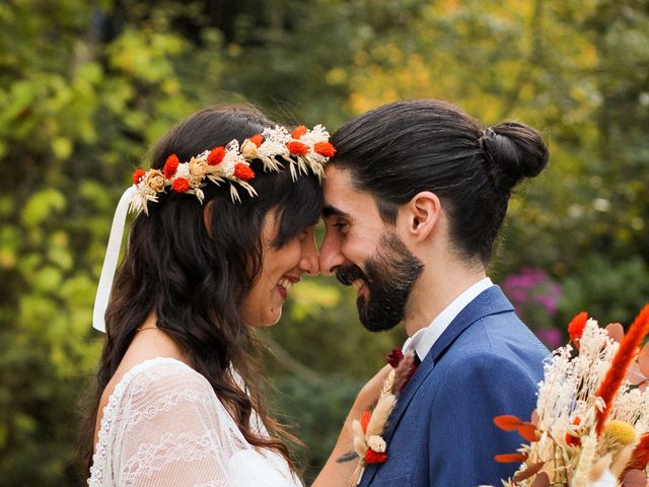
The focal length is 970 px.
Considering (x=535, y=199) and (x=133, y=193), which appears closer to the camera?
(x=133, y=193)

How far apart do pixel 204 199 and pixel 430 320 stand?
0.79m

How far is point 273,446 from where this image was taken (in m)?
3.05

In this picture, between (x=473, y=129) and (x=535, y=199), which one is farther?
(x=535, y=199)

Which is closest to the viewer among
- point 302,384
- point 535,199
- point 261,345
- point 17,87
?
point 261,345

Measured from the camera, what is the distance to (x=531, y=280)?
328 inches

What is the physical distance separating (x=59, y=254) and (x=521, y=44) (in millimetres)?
5108

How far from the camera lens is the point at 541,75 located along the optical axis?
8.78m

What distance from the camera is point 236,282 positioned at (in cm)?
306

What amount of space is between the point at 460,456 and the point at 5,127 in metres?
4.20

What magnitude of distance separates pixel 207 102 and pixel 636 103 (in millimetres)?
3715

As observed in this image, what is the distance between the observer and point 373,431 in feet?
9.23

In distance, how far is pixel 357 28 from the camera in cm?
884

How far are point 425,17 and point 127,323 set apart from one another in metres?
6.91

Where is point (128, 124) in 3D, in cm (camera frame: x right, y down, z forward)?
(-131, -79, 647)

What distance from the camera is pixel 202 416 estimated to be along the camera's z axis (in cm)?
270

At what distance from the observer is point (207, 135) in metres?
3.07

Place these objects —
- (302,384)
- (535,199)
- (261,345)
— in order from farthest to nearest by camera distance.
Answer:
(535,199), (302,384), (261,345)

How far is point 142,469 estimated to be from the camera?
2.60 m

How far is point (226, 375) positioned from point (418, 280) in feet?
2.20

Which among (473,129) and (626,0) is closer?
(473,129)

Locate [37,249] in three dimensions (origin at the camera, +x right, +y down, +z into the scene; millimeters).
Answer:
(-1915, 37, 6469)

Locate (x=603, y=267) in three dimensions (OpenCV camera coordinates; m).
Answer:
(2.36, 0.20, 8.20)
